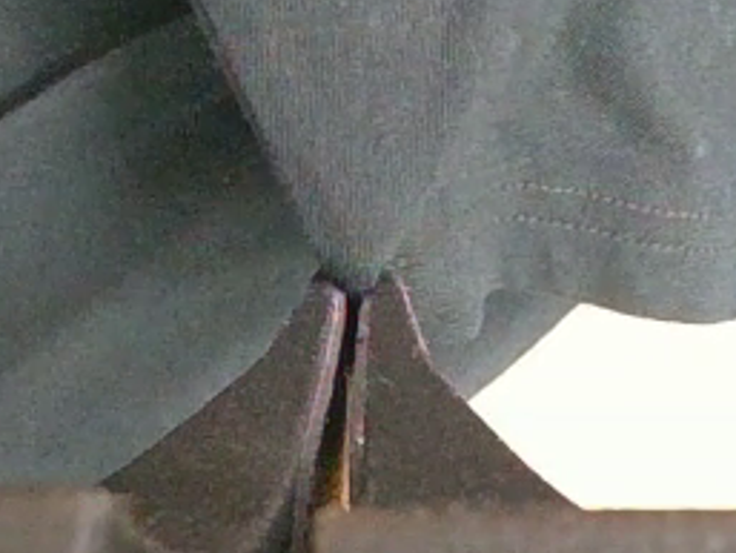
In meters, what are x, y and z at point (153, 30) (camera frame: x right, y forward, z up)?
(-0.031, 0.158, 0.035)

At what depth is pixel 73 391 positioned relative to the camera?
177mm

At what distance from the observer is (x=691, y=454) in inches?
10.70

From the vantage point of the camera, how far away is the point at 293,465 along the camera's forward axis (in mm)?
86

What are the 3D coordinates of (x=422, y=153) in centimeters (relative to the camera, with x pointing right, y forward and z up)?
(0.7, 15.3, 1.7)

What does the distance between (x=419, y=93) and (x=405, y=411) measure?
65 millimetres

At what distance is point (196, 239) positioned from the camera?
17.6 centimetres

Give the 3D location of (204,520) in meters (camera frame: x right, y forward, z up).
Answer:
(-0.010, 0.073, -0.015)

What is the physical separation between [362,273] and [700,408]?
5.89 inches

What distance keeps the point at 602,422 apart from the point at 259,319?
97 millimetres

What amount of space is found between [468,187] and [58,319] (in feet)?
0.212

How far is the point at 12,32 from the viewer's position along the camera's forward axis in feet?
0.495

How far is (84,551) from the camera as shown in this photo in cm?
3.8

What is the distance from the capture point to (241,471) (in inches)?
3.33

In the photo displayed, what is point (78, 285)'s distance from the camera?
0.170 m

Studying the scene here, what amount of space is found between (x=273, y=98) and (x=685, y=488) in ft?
0.584

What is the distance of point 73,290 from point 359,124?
0.053 meters

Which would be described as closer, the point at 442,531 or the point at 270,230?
the point at 442,531

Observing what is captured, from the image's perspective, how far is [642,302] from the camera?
0.618ft
